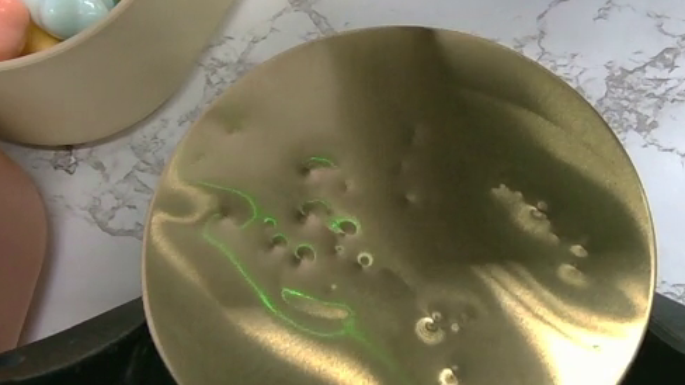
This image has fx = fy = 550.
Work out how far left or right the beige tray located at <82, 90> is from the claw.
Options: right 3.4 inches | left 3.4 inches
Answer: left 3.4 inches
What is the Euclidean distance from the gripper fingertips to the round gold lid?
Options: 2.6 inches | 5.3 inches
Answer: 2.6 inches
How far must the jaws travel forward to reach the level of the beige tray located at <82, 90>?
Options: 0.4 inches | 2.6 inches | 1.4 inches | 0.7 inches
Answer: 1.4 inches
